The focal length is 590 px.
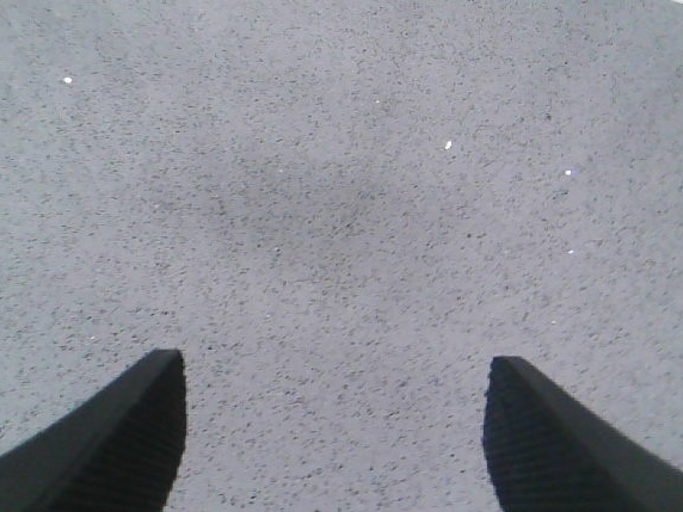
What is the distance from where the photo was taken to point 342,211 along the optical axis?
44.6 cm

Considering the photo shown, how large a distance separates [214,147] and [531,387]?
395mm

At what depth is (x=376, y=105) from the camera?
0.484m

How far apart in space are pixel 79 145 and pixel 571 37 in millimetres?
425

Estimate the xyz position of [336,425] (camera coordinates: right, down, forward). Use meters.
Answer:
(-0.004, 0.112, 0.388)

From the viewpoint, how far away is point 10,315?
396 millimetres

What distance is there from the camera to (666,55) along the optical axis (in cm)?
52.8

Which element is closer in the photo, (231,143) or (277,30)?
(231,143)

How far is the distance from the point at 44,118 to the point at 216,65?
0.139 meters

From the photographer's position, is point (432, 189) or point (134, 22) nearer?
point (432, 189)

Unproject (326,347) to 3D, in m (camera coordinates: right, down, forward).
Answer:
(-0.010, 0.064, 0.406)

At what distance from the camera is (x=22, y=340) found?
0.391m

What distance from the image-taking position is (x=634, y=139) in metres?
0.493

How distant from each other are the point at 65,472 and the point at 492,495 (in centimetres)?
35.9

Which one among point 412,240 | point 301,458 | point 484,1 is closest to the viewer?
point 301,458

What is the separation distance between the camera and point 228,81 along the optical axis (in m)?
0.480

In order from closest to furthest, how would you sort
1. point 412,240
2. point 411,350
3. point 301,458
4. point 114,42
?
point 301,458 < point 411,350 < point 412,240 < point 114,42

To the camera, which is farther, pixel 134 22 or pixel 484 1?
pixel 484 1

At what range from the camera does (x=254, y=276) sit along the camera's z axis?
1.382 ft

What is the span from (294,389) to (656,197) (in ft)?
1.062

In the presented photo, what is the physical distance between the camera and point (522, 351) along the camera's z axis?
418 mm

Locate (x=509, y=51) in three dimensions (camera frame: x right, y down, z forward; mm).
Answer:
(146, -178, 515)
